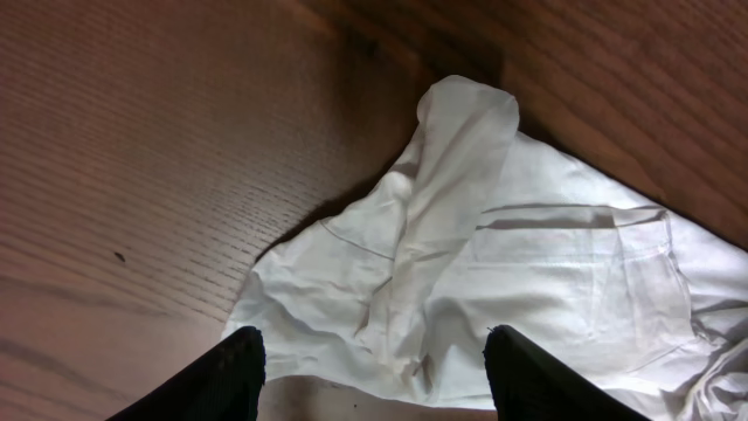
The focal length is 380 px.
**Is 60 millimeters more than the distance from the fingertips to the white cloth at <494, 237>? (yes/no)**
No

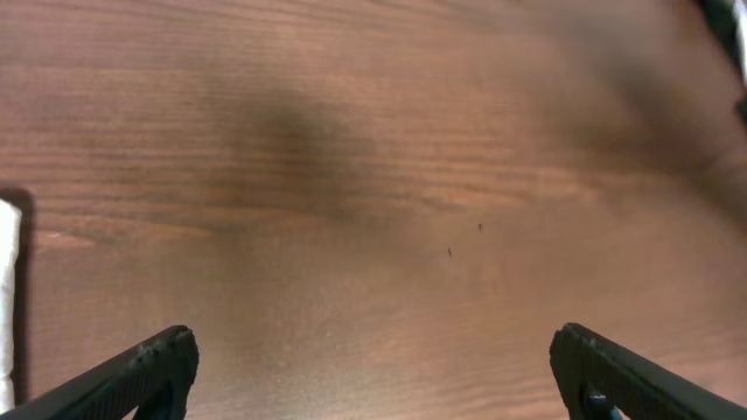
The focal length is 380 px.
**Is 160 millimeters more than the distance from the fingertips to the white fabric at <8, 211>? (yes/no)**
No

